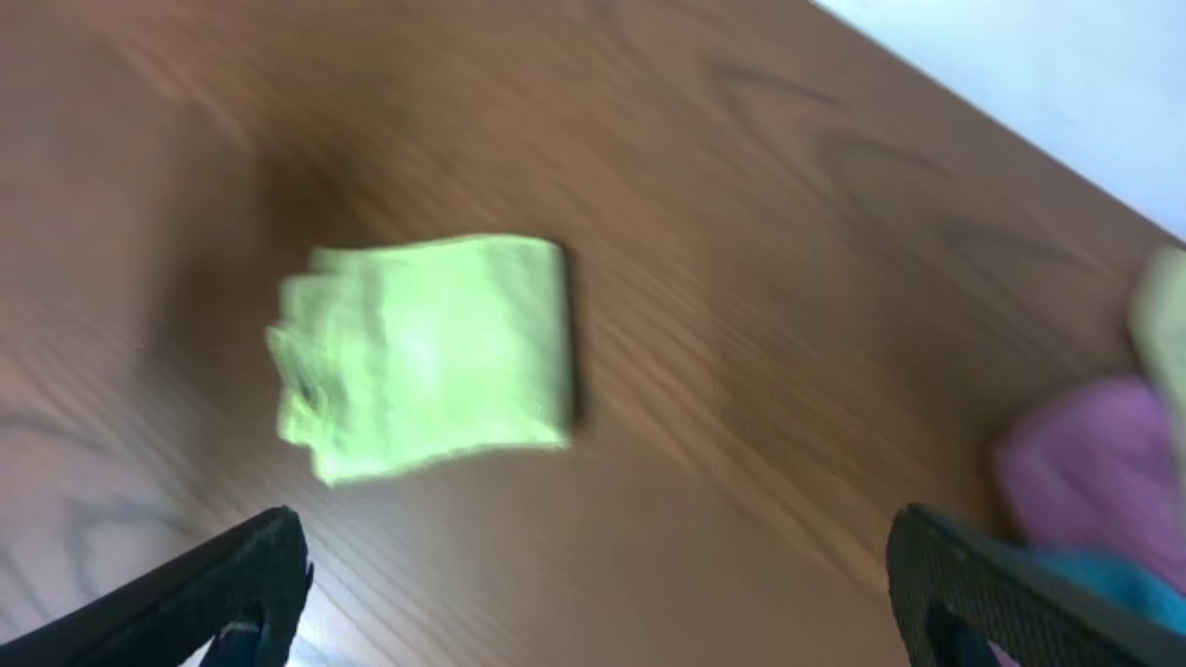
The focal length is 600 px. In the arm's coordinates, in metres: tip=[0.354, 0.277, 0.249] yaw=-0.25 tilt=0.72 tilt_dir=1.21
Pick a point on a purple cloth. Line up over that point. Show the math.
Purple cloth: pixel (1085, 456)
Going straight down, the gripper lands at: (543, 520)
Gap right in the image ≈ 0.334 m
Gap up in the image ≈ 0.040 m
Image right, in the arm's axes = (cos(yaw), sin(yaw)) = (cos(-0.25), sin(-0.25)) = (0.969, -0.247)
Image up, in the arm's axes = (-sin(yaw), cos(yaw)) = (0.247, 0.969)
Move = gap right × image right + gap up × image up = 0.334 × (0.969, -0.247) + 0.040 × (0.247, 0.969) = (0.334, -0.044) m
Goal = tip + move = (0.354, 0.277) + (0.334, -0.044) = (0.688, 0.233) m
Distance to move = √(0.334² + (-0.044)²) = 0.337 m
Lined up already (within 0.02 m)? 0.337 ≥ 0.02, so no
